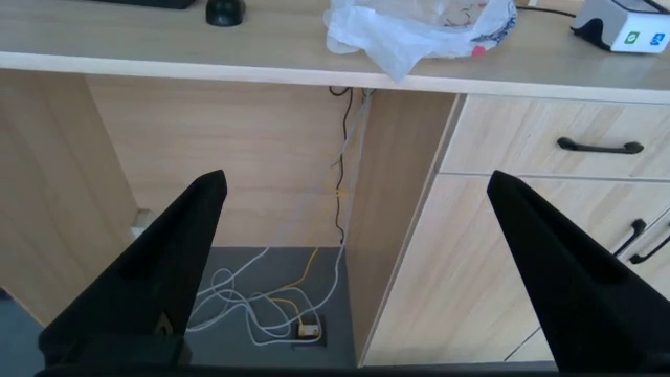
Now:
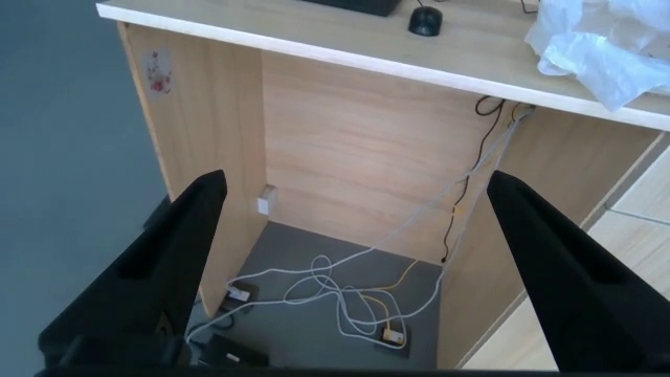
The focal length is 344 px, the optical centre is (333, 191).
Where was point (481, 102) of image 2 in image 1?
hidden
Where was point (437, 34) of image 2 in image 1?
[239, 22]
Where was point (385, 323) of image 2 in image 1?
[298, 319]
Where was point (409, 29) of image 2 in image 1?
[207, 21]
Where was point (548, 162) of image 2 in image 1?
[394, 133]
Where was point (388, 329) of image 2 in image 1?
[302, 325]
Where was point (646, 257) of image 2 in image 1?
[478, 210]
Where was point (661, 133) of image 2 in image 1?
[456, 95]
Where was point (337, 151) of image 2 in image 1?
[204, 158]
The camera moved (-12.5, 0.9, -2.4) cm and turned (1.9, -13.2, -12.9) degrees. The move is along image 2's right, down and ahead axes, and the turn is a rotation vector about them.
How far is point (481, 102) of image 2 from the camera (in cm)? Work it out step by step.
Match in image 1: hidden, so can't triangulate
Depth by eye ≈ 87.1 cm
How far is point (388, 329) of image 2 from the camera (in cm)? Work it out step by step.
Match in image 1: (302, 325)
Lens distortion: small
With the camera's turn undone = (302, 325) rotated by (-1.9, 13.2, 12.9) degrees = (350, 336)
Disparity in x = 350 − 388 = -38 px
Pixels from centre = 350 − 333 = 17 px
Depth = (focal length × move right − pixels from centre × move ahead) / disparity = (344 × (-12.5) − 17 × (-2.4)) / (-38) = (-4300 − (-40.8)) / (-38) = -4259.2 / (-38) = 112.1 cm
